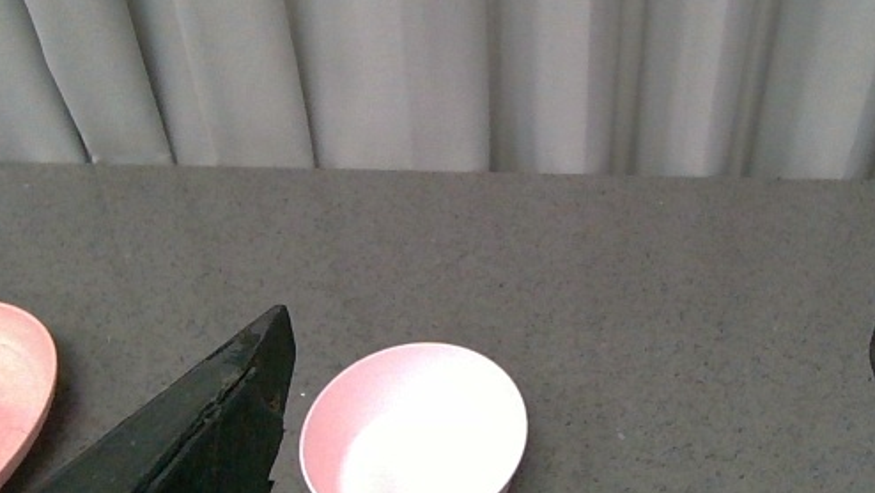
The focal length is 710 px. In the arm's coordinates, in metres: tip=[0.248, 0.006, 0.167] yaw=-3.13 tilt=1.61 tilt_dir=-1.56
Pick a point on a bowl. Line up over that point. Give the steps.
Bowl: pixel (413, 449)
Spot straight below the gripper: below the image
Offset right in the image ≈ -0.076 m
Offset up in the image ≈ 0.215 m
Image right, in the arm's axes = (cos(yaw), sin(yaw)) = (cos(-3.13), sin(-3.13)) = (-1.000, -0.012)
Image up, in the arm's axes = (-sin(yaw), cos(yaw)) = (0.012, -1.000)
Move = offset right × image right + offset up × image up = -0.076 × (-1.000, -0.012) + 0.215 × (0.012, -1.000) = (0.079, -0.214) m
Target = tip + move = (0.248, 0.006) + (0.079, -0.214) = (0.327, -0.208) m
Distance to move = √(0.079² + (-0.214)²) = 0.228 m
Lined up to begin with (within 0.02 m)? 0.228 ≥ 0.02, so no
